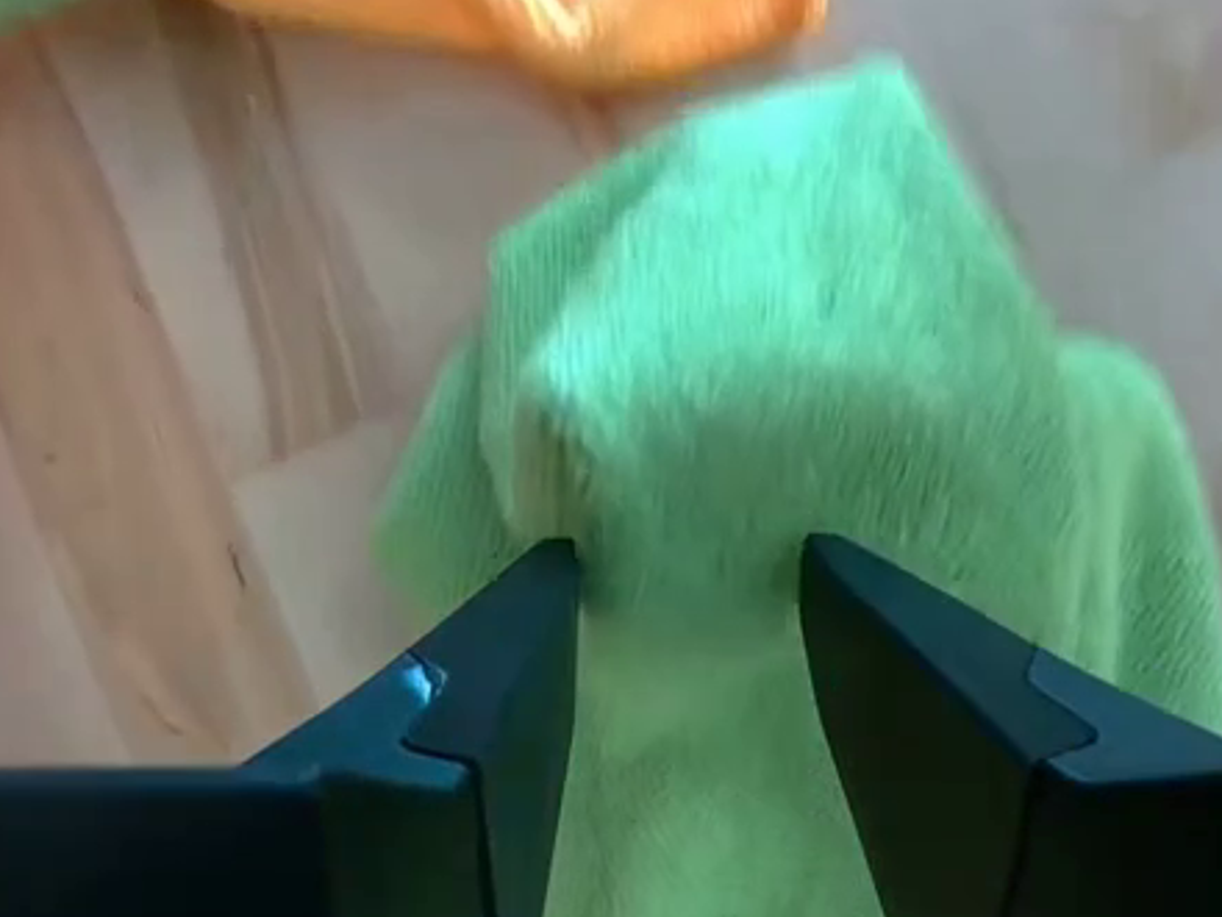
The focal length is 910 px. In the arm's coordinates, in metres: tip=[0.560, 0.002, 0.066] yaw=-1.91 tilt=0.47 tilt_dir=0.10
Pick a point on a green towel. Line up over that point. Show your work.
Green towel: pixel (854, 409)
Spot straight below the gripper: (711, 584)
Gap right in the picture ≈ 0.017 m
Gap up in the picture ≈ 0.021 m
Picture right, in the arm's axes = (cos(yaw), sin(yaw)) = (cos(-1.91), sin(-1.91)) = (-0.333, -0.943)
Picture up, in the arm's axes = (-sin(yaw), cos(yaw)) = (0.943, -0.333)
Move = gap right · picture right + gap up · picture up = 0.017 · (-0.333, -0.943) + 0.021 · (0.943, -0.333) = (0.014, -0.023) m
New position = tip + move = (0.560, 0.002) + (0.014, -0.023) = (0.574, -0.021) m
Length of the move = √(0.014² + (-0.023)²) = 0.027 m
Lined up before moving (within 0.02 m)? 0.027 ≥ 0.02, so no
